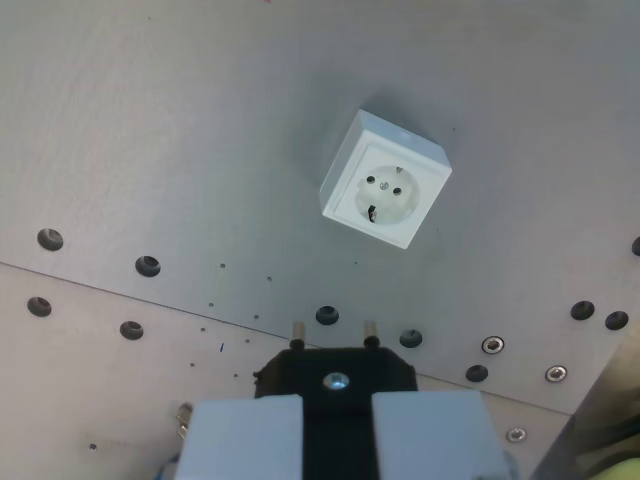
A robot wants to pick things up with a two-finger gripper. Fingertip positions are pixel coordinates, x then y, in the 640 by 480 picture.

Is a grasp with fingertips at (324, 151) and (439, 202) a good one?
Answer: Yes

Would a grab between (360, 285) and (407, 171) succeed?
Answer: No

